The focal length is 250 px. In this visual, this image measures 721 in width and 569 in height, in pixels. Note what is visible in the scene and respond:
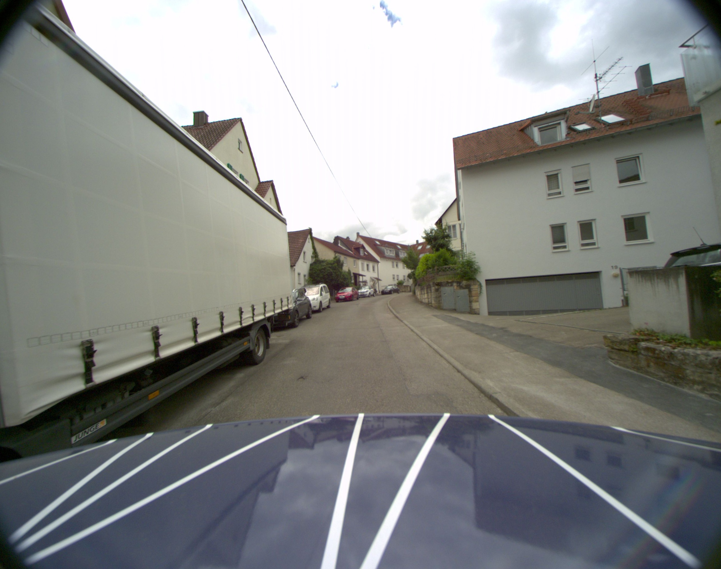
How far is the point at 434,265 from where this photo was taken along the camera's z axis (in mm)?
14778

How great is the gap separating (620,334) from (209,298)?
314 inches

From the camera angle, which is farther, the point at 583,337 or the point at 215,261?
the point at 583,337

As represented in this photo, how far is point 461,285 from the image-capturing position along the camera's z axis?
13360 millimetres

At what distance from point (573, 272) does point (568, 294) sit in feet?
3.58

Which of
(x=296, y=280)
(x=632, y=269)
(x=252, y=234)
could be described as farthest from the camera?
(x=296, y=280)

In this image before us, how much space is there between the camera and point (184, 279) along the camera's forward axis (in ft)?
9.76

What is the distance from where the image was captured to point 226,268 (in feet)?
13.0

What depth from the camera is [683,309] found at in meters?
3.27

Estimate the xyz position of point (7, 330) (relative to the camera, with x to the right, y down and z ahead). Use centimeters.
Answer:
(-204, 25, 146)

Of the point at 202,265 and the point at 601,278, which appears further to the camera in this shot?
the point at 601,278

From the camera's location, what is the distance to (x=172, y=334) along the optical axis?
271 cm

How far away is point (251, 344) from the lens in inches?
190

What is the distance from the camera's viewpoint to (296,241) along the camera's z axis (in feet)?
92.3

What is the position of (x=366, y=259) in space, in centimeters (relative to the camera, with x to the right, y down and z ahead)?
(70, -459, 4239)

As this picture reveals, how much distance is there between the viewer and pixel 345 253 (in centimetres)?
3673

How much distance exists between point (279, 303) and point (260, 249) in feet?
5.26

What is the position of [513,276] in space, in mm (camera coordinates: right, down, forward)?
(7860, -588, 13174)

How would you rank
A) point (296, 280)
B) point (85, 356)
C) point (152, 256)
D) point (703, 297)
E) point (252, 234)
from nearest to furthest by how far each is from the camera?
1. point (85, 356)
2. point (152, 256)
3. point (703, 297)
4. point (252, 234)
5. point (296, 280)

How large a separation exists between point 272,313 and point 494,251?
1224cm

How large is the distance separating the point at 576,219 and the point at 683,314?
11578mm

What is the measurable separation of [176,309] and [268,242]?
11.1ft

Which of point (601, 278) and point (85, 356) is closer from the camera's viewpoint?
point (85, 356)
